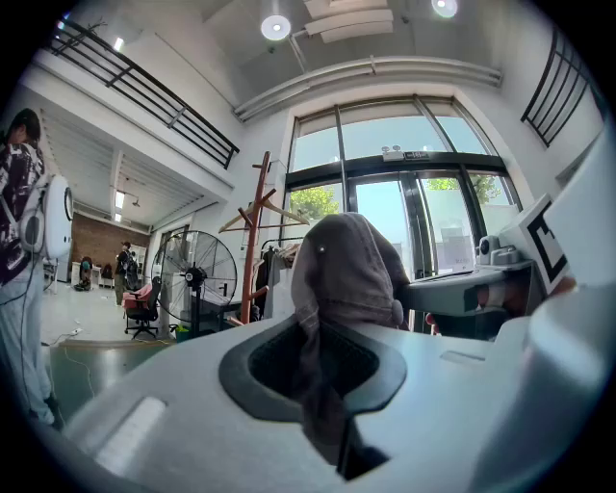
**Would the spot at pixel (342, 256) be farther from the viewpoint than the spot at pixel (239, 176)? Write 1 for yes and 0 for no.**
0

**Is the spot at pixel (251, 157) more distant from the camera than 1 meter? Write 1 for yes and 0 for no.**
1

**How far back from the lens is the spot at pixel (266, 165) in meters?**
Somewhere near 0.62 meters.

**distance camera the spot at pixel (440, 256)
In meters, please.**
Roughly 1.25 meters.

